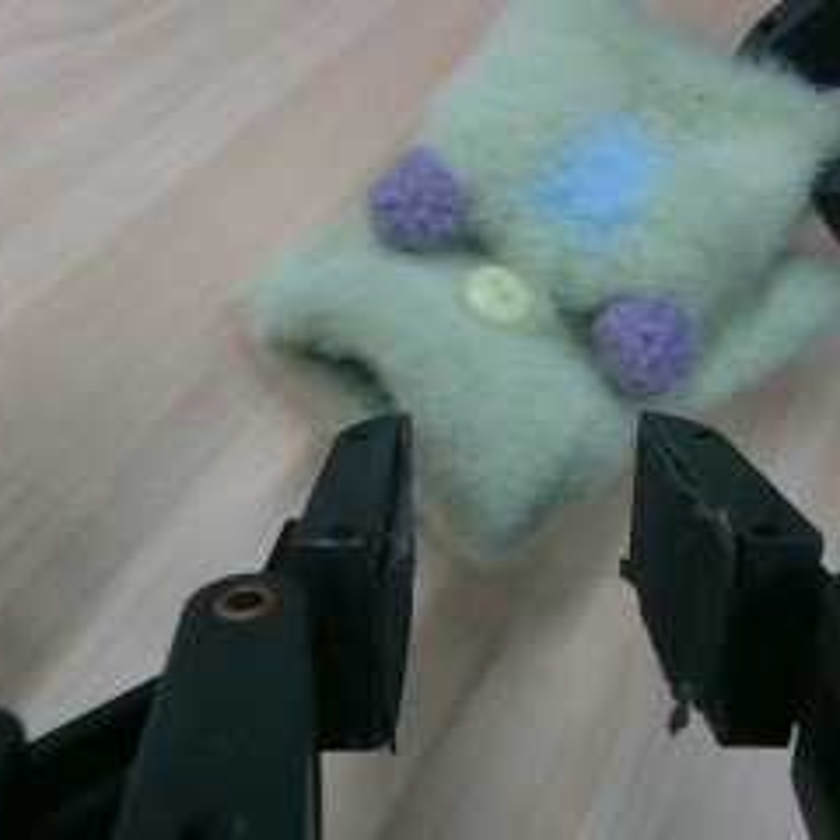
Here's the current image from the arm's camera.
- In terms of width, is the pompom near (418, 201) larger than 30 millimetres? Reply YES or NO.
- NO
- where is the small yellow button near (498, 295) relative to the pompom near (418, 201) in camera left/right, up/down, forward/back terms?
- right 12 millimetres, down 15 millimetres, back 5 millimetres
